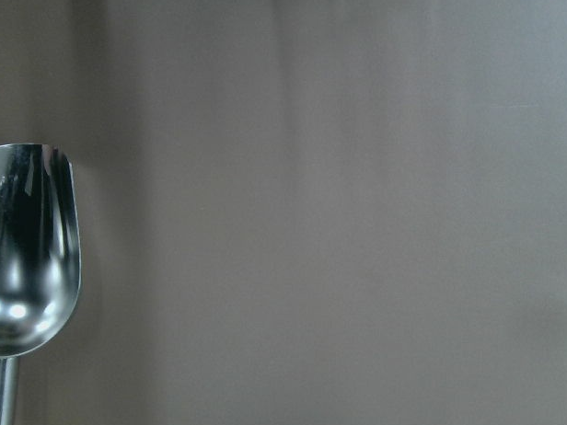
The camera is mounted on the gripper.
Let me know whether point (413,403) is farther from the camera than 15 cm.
yes

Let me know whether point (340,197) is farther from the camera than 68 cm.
no

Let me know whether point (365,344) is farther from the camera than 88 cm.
no

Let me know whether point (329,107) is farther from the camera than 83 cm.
no

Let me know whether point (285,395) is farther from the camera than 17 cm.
yes

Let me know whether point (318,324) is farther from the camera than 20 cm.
yes

